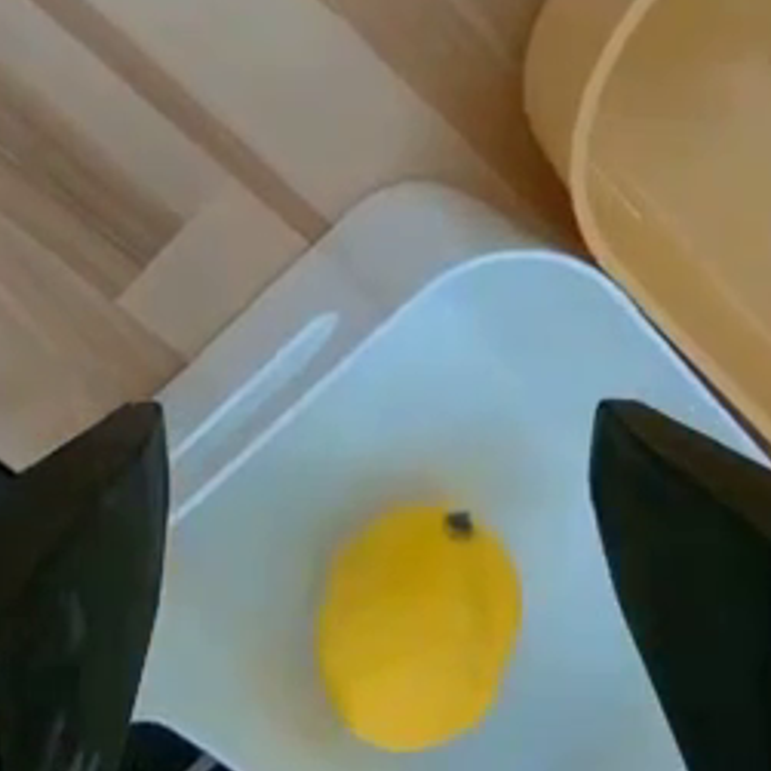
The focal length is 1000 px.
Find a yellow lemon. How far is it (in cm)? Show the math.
Position in the image: (416, 622)
Edges: (417, 505), (417, 751)
Size in the image = 751 - 505 = 246 px
Actual size ≈ 6.0 cm
Depth = focal length * actual size / size in the image = 1000 * 6.0 / 246 = 24.4 cm
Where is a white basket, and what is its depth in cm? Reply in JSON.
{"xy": [526, 336], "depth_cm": 25.6}
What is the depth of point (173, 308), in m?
0.25
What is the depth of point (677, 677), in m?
0.09
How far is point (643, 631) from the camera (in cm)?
9.3
